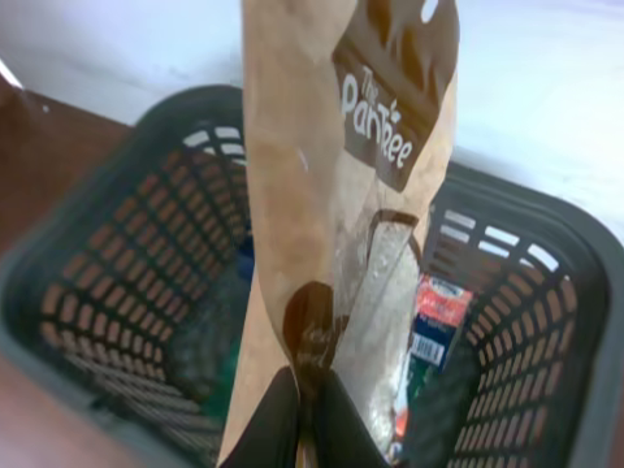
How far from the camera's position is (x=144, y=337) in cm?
49.1

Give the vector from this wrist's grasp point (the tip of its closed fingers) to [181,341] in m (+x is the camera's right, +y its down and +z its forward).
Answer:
(-0.166, 0.103, 0.444)

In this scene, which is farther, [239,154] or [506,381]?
[239,154]

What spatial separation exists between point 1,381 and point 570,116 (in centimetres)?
76.3

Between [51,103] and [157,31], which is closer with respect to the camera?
[157,31]

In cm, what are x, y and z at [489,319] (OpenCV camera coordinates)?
(18.8, 9.0, 44.7)

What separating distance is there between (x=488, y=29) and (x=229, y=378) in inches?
18.08

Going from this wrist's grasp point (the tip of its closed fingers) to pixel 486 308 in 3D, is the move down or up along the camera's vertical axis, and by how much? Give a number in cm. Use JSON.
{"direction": "down", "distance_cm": 4.4}

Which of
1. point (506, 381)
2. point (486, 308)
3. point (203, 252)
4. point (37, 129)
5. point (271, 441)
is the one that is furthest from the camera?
point (37, 129)

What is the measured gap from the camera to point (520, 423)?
31.2cm

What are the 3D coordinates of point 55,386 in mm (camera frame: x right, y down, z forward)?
(-174, 104, 283)

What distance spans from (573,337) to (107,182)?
0.402m

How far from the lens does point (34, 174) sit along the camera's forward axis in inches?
30.82

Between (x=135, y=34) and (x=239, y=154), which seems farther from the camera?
(x=135, y=34)

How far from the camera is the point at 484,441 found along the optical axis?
0.368m

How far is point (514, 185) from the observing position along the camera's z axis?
33.7 centimetres

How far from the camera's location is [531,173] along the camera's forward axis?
0.463 meters

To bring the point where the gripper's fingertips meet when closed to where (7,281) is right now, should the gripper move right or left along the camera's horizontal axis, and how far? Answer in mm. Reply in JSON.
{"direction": "left", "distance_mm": 242}

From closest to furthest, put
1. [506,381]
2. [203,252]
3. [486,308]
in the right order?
[506,381]
[486,308]
[203,252]

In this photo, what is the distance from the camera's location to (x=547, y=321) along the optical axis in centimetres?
35.4

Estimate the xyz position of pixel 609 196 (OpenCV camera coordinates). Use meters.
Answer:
(0.311, -0.039, 0.439)

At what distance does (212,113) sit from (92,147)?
1.624 feet

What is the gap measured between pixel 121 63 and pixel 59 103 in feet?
1.082

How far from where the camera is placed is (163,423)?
318mm

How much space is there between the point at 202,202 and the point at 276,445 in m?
0.463

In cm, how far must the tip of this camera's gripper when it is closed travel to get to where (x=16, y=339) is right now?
30.4

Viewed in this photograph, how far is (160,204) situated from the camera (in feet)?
1.475
